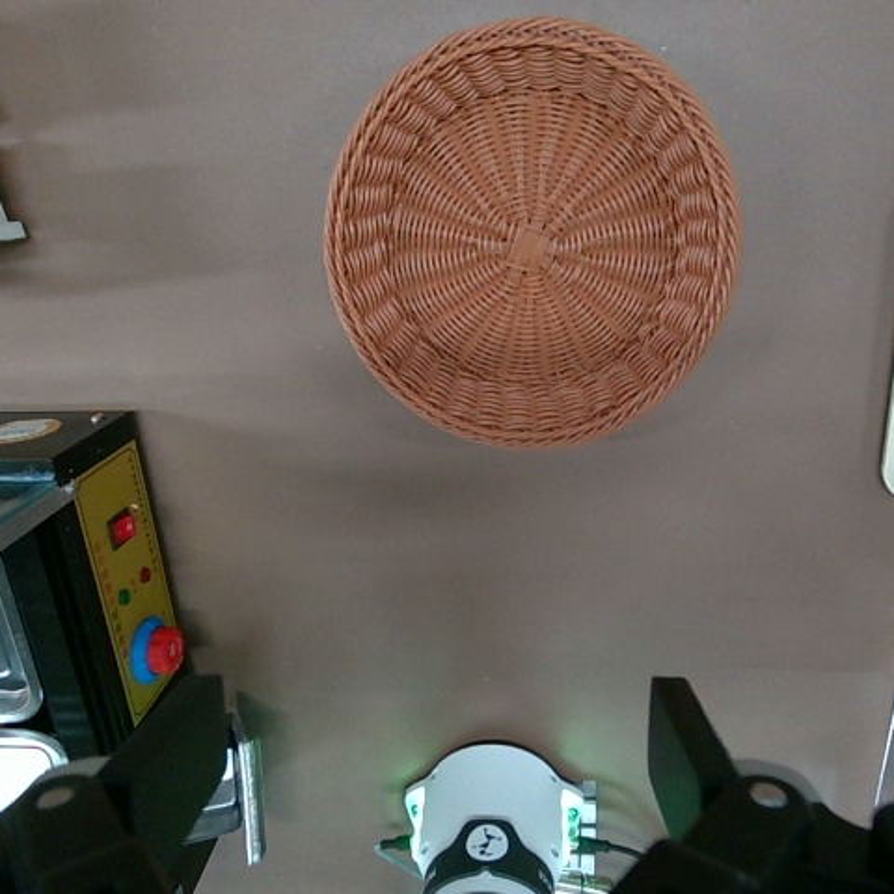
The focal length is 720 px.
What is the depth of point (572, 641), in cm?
69.6
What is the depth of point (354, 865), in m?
0.821
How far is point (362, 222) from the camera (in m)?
0.530
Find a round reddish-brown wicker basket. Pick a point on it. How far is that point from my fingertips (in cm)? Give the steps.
Where the fingertips would meet: pixel (443, 688), depth ≈ 16.3 cm
Round reddish-brown wicker basket: pixel (535, 215), depth ≈ 54.4 cm
Forward = object depth - fingertip depth = 54.4 - 16.3 = 38.1 cm
Right of the fingertips ≈ 4.1 cm
Down from the fingertips ≈ -23.4 cm
Straight-line distance = √(forward² + right² + down²) = √(38.1² + 4.1² + (-23.4)²) = 44.9 cm
